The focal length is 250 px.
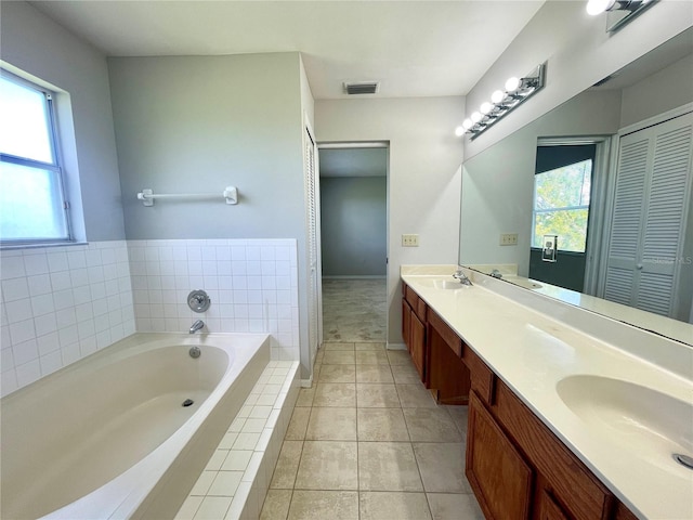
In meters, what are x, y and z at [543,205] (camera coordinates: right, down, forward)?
(1.10, -0.31, 1.42)

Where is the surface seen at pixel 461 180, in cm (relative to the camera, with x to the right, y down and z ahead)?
(106, -73, 234)

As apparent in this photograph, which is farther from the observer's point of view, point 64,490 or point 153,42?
point 153,42

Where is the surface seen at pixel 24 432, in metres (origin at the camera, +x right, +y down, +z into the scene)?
(-1.44, 0.77, 1.14)

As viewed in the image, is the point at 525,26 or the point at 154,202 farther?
the point at 154,202

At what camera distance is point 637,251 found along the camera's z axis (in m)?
0.92

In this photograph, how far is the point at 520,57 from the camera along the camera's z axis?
155 centimetres

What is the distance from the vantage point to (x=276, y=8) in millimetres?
1358

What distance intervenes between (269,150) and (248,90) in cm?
43

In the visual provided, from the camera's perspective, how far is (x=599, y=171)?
3.48ft

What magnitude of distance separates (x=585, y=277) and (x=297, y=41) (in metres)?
2.07

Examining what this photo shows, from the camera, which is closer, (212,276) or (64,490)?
(64,490)

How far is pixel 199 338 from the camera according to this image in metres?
1.87

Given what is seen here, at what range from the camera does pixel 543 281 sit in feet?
4.58

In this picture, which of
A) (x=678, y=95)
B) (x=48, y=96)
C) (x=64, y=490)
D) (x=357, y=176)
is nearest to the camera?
(x=678, y=95)

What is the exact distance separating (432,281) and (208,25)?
2352mm

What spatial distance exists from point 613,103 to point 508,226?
2.74 ft

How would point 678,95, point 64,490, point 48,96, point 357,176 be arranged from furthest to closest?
1. point 357,176
2. point 48,96
3. point 64,490
4. point 678,95

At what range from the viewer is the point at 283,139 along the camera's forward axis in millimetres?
1788

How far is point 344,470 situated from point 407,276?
1551 millimetres

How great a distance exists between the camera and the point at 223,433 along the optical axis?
1.24 meters

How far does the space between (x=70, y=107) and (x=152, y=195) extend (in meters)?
0.60

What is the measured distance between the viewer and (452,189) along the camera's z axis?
2361 millimetres
